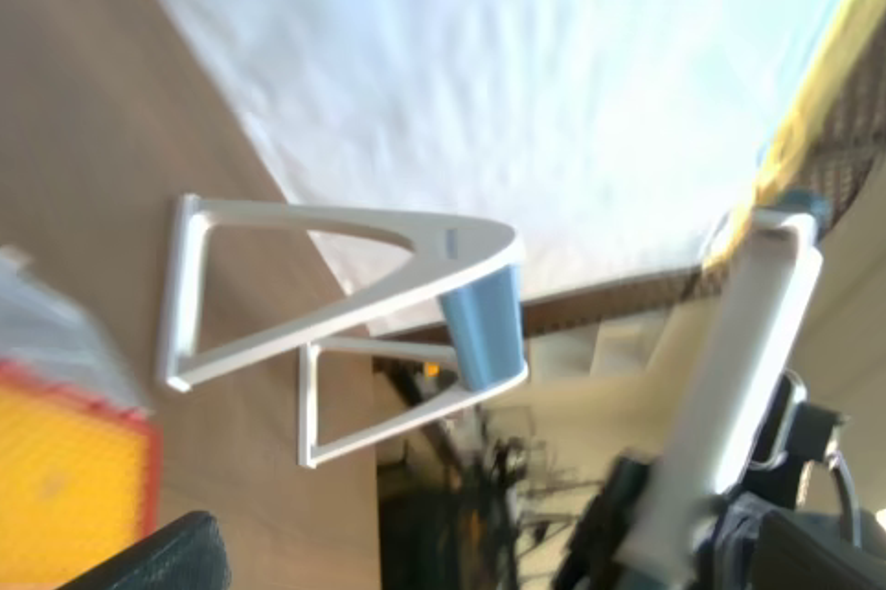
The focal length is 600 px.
The tip box at [19, 482] is at a depth of 0.232 m.
With the gripper as reference, the stand at [368, 304] sits to the left.
The lateral shift required before the jaws line up with the tip box at [19, 482] is 0.186 m left.
The remaining forward travel before the fingers are even with the stand at [368, 304] is 0.328 m.
Lining my fingers up with the pipette at [721, 408] takes a sideways move of 0.094 m right.
The pipette at [721, 408] is at a depth of 0.251 m.
